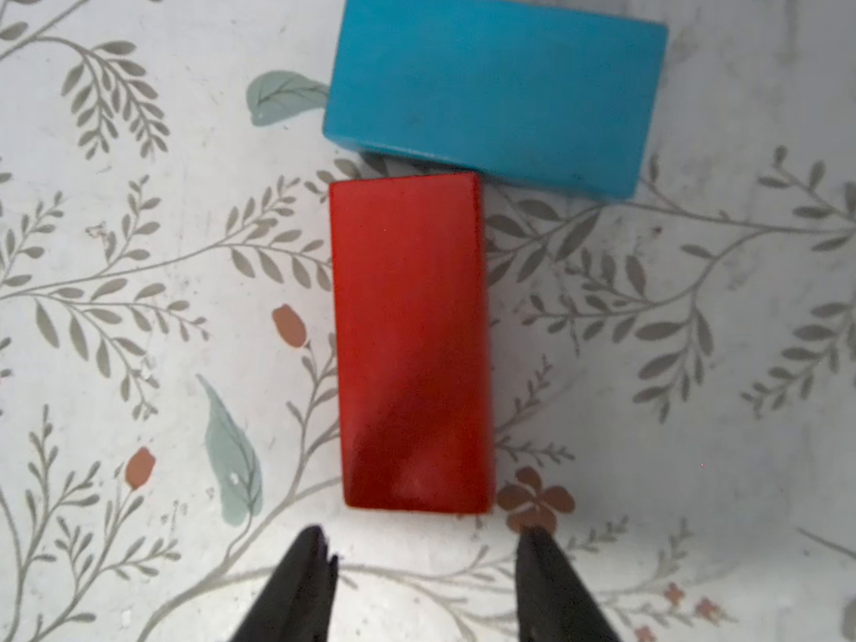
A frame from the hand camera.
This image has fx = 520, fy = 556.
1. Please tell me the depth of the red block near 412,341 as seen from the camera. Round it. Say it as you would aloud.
Ten centimetres
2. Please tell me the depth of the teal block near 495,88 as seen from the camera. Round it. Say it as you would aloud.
Ten centimetres
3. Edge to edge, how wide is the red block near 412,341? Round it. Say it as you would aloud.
Three centimetres
